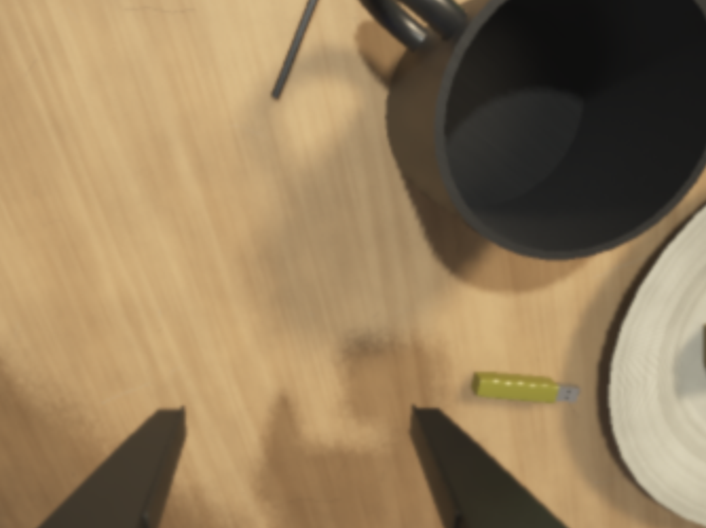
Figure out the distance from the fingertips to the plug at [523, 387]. 19.8 cm
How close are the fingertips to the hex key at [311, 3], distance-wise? 18.2 cm
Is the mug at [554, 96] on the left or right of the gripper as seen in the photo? Right
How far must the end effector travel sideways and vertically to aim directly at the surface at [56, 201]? Left 10.7 cm, up 2.3 cm
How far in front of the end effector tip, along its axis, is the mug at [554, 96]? 15.1 cm
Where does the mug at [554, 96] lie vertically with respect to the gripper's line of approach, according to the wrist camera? Up 6.8 cm
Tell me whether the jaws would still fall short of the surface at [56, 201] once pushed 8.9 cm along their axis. Yep
